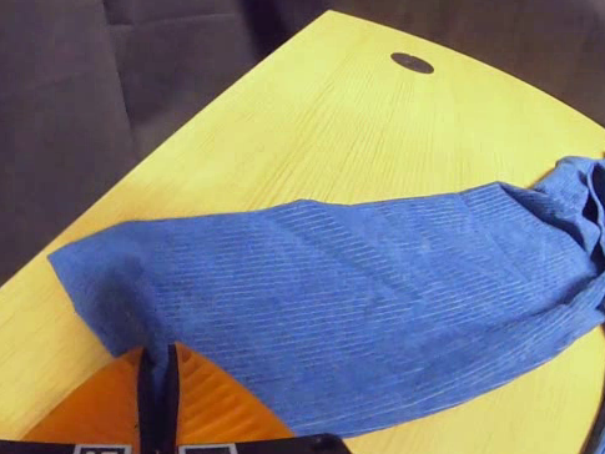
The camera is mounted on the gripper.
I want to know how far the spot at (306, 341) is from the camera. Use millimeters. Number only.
175
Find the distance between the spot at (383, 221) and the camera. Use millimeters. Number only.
242
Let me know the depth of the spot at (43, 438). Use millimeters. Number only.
69
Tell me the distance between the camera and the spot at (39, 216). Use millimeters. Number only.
560
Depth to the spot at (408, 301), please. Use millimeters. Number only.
205
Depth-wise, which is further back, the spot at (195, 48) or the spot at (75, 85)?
spot at (195, 48)
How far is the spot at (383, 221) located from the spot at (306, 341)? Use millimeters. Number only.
102
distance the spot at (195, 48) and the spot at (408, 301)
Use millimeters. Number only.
642
